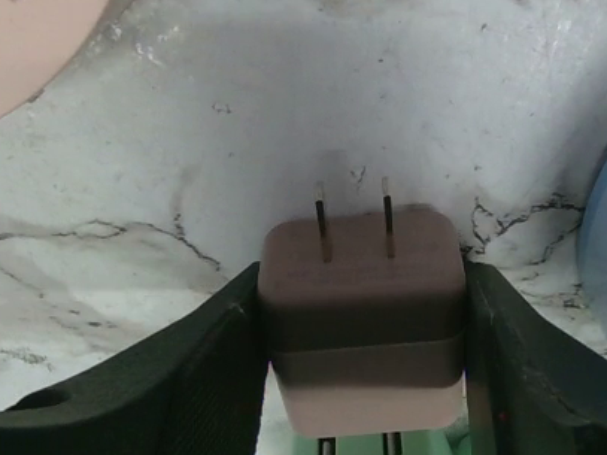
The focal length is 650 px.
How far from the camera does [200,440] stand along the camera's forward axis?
0.09 metres

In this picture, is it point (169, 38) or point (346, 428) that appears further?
point (346, 428)

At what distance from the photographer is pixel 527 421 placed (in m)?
0.08

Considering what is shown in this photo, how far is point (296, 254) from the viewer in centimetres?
13.4

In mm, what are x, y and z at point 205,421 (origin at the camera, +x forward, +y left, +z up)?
(91, 13, -26)

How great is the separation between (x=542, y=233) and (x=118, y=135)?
9.5cm

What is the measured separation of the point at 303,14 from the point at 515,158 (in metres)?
0.05

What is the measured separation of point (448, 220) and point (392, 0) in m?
0.05

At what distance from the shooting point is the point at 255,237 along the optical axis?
0.489 feet

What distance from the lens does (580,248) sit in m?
0.14

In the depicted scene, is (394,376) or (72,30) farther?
(394,376)

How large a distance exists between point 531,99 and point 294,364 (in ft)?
0.24

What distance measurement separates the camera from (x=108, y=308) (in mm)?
163

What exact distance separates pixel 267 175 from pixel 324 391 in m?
0.05

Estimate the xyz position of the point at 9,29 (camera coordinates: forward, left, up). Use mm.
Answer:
(93, 39, 27)

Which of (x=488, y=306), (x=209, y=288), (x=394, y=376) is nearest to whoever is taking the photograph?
(x=488, y=306)

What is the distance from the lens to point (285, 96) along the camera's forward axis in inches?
5.03

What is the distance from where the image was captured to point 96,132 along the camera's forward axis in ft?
0.44

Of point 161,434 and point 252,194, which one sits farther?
point 252,194

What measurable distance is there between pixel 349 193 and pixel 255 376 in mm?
43

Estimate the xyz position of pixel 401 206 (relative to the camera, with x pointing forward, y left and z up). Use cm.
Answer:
(14.2, -2.2, 0.5)

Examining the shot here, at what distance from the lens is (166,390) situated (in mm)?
81

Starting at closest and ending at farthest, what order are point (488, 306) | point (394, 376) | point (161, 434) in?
point (161, 434) → point (488, 306) → point (394, 376)
